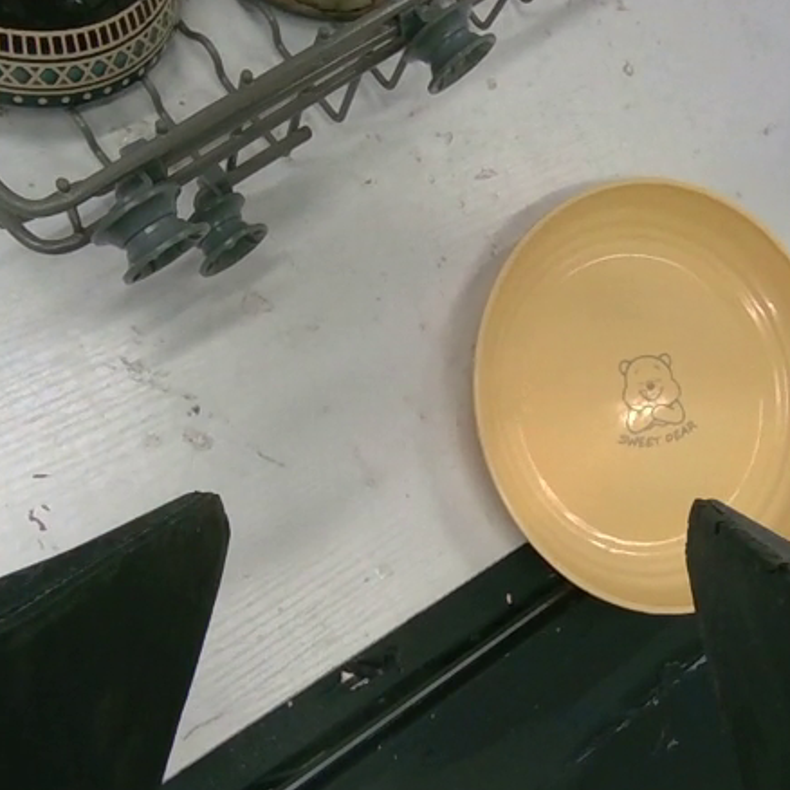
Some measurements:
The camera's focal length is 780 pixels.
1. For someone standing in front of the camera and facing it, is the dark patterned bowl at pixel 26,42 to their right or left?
Right.
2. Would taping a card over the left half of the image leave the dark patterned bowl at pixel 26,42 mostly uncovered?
No.
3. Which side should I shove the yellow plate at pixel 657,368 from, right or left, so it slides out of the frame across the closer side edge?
Left.
